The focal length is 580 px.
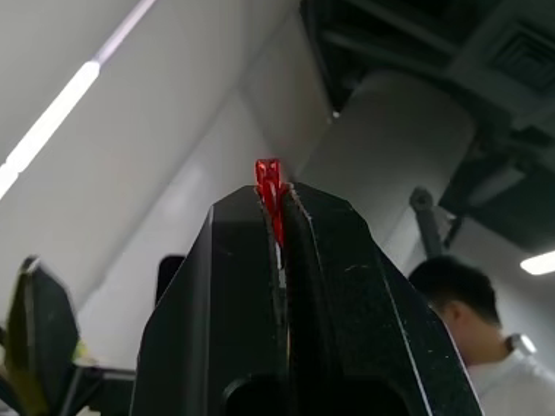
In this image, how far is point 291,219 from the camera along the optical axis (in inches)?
3.27

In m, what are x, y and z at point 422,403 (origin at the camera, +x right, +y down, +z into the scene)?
(0.015, 0.020, 0.062)

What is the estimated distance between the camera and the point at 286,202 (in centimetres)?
8.7

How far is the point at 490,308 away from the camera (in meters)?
1.147

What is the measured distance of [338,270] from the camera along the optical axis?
0.071m

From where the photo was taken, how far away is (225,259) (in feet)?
0.226

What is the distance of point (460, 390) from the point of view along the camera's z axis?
6.4 cm

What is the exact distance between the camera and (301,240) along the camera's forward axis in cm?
7.7

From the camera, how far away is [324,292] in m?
0.069

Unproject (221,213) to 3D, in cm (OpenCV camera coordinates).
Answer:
(-0.8, 0.1, 7.8)

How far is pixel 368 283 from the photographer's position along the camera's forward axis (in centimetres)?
7.0
